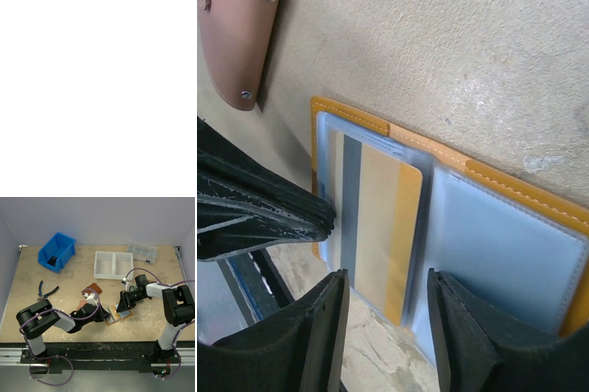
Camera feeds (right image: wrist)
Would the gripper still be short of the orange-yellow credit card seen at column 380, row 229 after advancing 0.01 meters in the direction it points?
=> yes
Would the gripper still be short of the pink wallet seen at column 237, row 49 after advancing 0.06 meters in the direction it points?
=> yes
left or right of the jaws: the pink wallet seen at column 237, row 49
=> left
